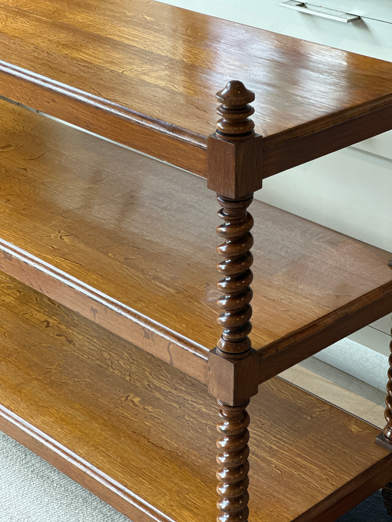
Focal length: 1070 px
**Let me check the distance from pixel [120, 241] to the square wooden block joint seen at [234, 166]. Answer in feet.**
2 feet

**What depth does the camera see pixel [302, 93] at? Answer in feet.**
5 feet

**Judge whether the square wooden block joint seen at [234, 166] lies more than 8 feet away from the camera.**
no

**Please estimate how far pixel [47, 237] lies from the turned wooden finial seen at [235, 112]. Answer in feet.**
2 feet

